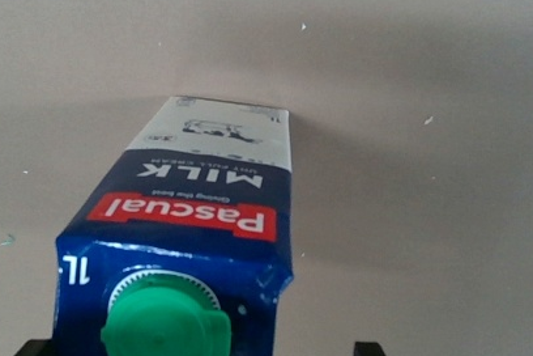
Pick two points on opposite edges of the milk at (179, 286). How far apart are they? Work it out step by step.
Real size ≈ 6.4 cm
Edges: (57, 271), (279, 300)
Size in pixels = sqrt((279 - 57)^2 + (300 - 271)^2) = 224 px
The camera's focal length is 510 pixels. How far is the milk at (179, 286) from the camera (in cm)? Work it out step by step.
Depth = focal length * real size / size in pixels = 510 * 6.4 / 224 = 14.6 cm
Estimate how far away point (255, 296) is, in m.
0.144
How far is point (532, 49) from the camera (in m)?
0.294
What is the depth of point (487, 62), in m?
0.298
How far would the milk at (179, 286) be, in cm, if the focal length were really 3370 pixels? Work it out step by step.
Depth = focal length * real size / size in pixels = 3370 * 6.4 / 224 = 96.3 cm
